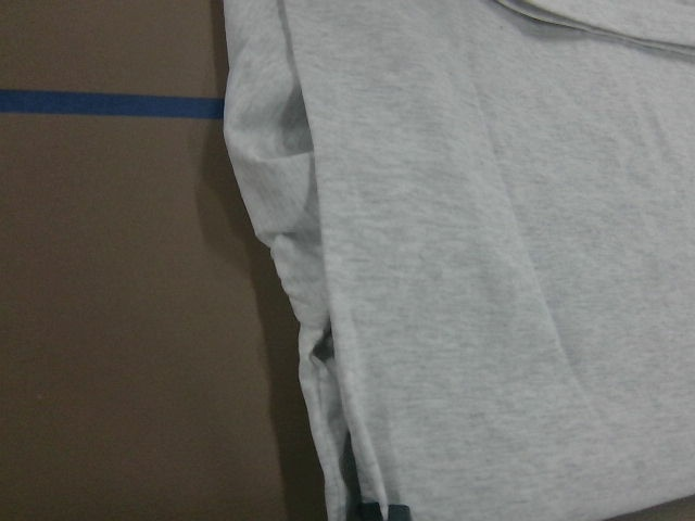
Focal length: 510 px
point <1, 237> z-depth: 0.161m.
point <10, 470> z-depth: 0.139m.
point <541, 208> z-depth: 0.234m.
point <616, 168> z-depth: 0.264m.
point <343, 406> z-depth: 0.157m.
